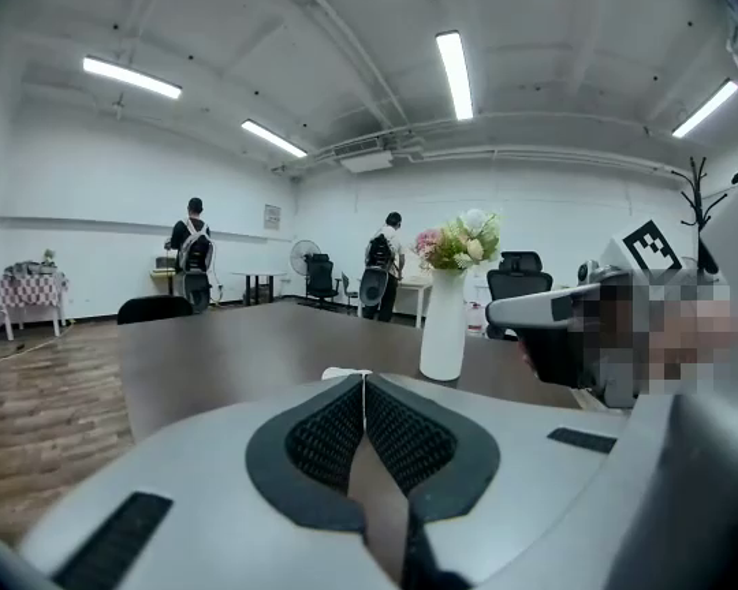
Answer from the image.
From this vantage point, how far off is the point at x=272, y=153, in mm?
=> 3302 millimeters
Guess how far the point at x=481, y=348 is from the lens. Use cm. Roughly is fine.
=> 57 centimeters
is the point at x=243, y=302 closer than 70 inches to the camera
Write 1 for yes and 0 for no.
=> 0
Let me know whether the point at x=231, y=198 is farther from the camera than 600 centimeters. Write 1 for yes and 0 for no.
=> 0
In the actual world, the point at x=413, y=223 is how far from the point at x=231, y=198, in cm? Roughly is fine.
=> 337 centimeters
